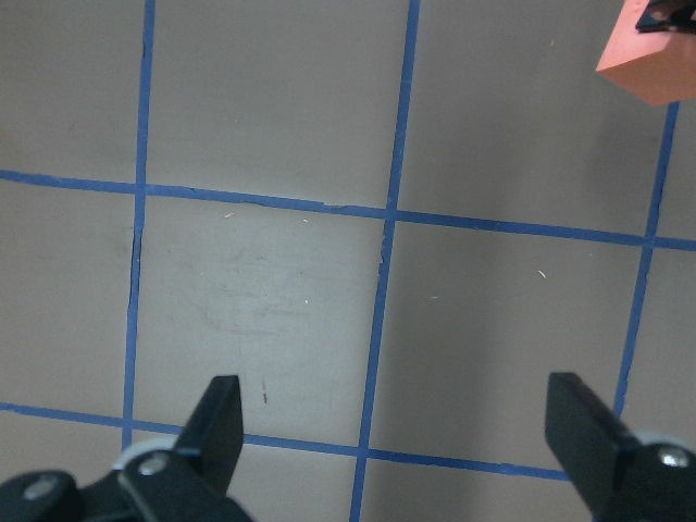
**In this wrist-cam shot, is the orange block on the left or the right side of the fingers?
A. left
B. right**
B. right

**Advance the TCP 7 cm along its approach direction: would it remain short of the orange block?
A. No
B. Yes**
B. Yes

